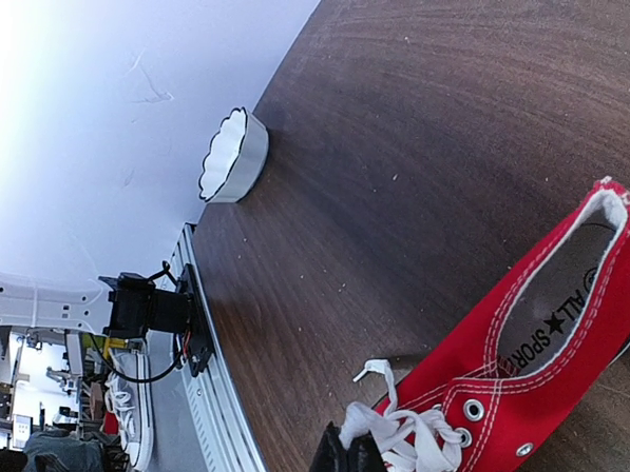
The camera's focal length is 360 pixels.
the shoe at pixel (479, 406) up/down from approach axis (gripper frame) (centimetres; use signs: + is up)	-2.3
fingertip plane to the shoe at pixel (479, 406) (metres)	0.030
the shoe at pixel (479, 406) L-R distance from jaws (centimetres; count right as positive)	5.4
